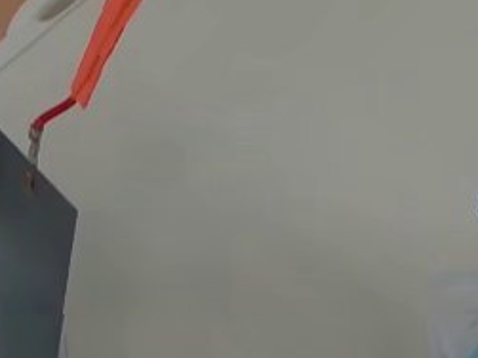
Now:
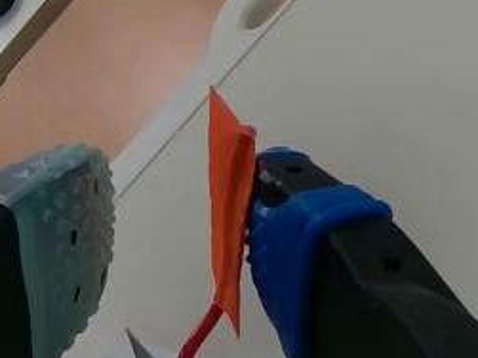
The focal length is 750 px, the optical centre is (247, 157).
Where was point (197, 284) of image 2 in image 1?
out of view
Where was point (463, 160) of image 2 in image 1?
[203, 124]
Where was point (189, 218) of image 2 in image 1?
out of view
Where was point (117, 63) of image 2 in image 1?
out of view
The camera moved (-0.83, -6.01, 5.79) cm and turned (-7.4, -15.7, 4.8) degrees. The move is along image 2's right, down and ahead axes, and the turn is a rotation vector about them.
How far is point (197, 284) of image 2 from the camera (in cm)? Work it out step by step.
Same point in image 1: out of view, so can't triangulate
Depth by eye ≈ 29.3 cm
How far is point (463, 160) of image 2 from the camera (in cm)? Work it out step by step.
Same point in image 1: (203, 124)
Lens distortion: small
With the camera's turn undone = (203, 124) rotated by (7.4, 15.7, -4.8) degrees = (405, 19)
Disparity in y = 19 - 160 = -141 px
Pixels from centre = 19 - 157 = -138 px
Depth = (focal length · move down - pixels from centre · move ahead) / disparity = (750 · (-6.01) - (-138) · 5.79) / (-141) = (-4507.5 - (-799.02)) / (-141) = -3708.48 / (-141) = 26.3 cm
